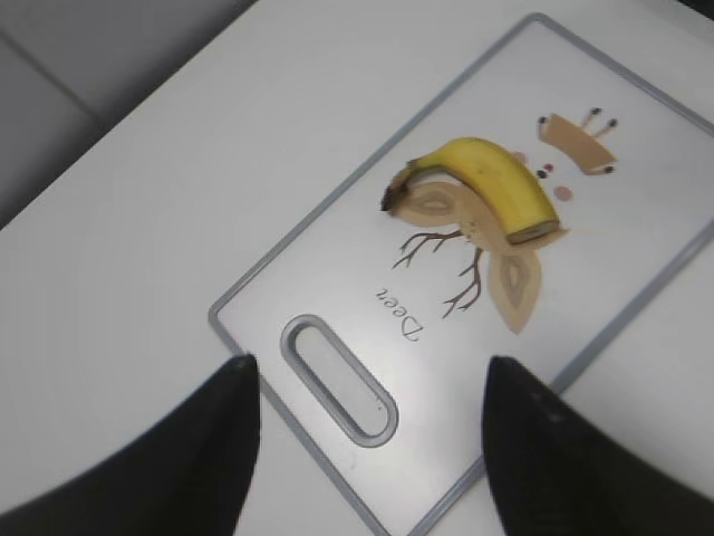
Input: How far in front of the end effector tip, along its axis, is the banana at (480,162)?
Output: About 29.7 centimetres.
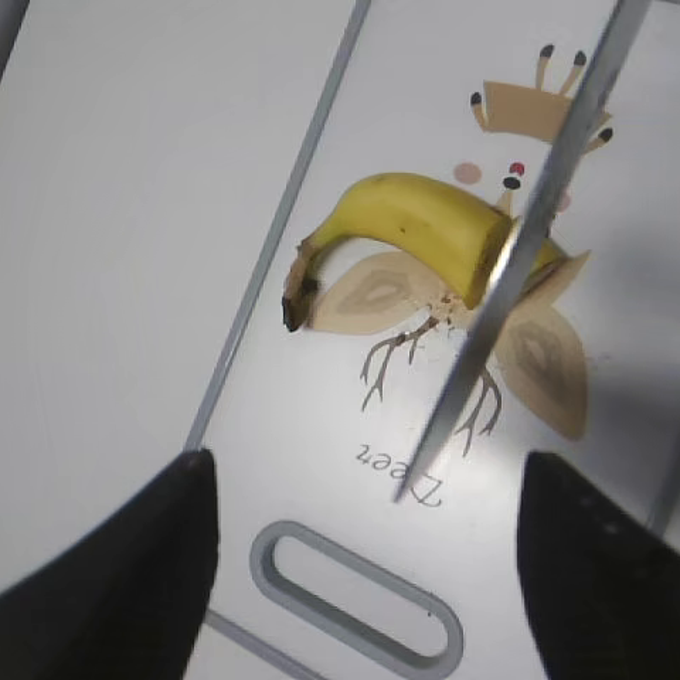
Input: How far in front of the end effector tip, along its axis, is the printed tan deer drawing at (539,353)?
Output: About 19.2 centimetres.
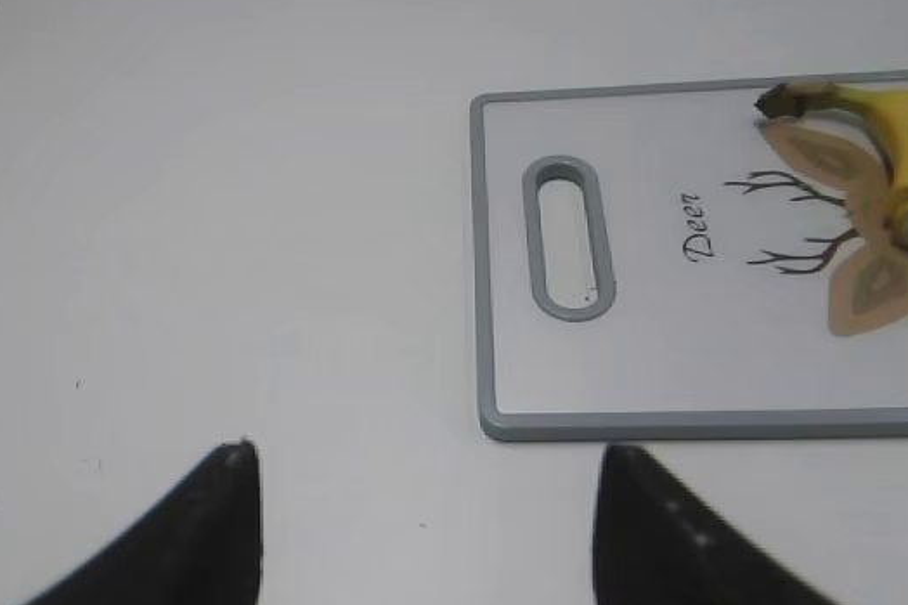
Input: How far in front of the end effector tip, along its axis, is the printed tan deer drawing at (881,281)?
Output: About 27.3 centimetres.
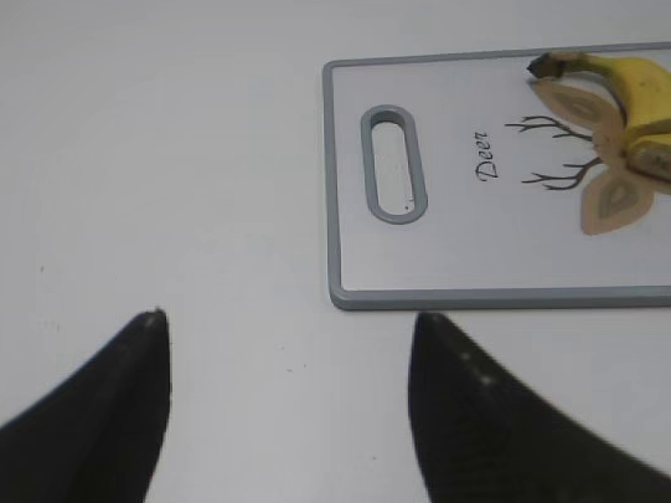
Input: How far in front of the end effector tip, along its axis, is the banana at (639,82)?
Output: About 32.3 centimetres.
